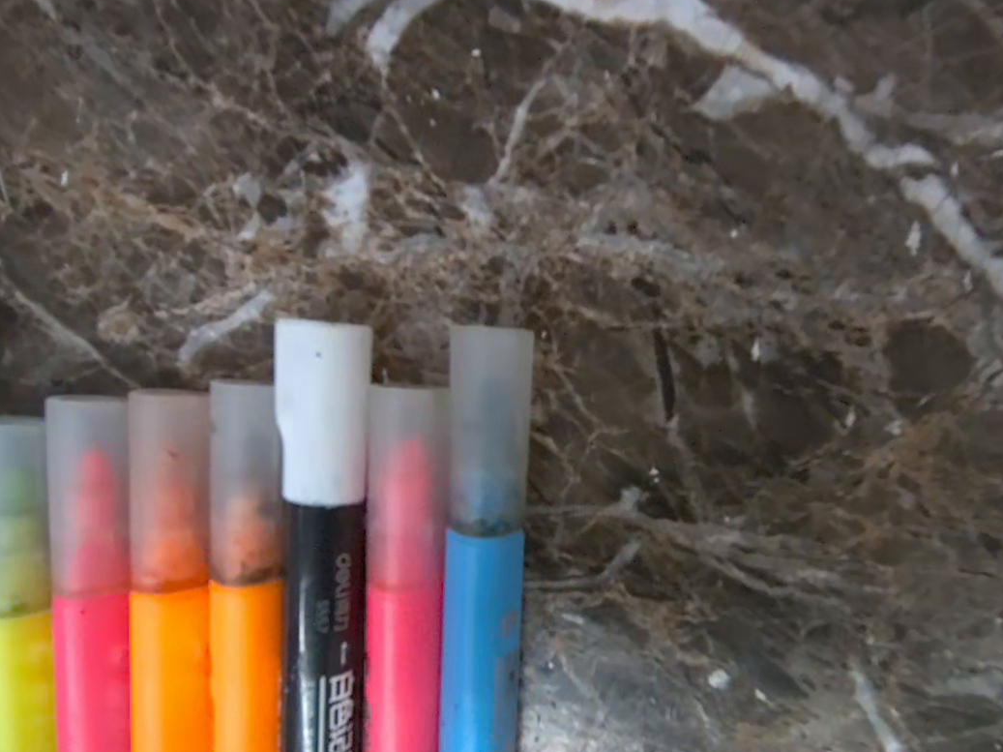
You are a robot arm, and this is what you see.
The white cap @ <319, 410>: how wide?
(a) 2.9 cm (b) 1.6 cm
b
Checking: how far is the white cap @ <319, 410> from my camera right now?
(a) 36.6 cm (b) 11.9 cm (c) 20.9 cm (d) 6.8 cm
b
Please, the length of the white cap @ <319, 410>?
3.2 cm.
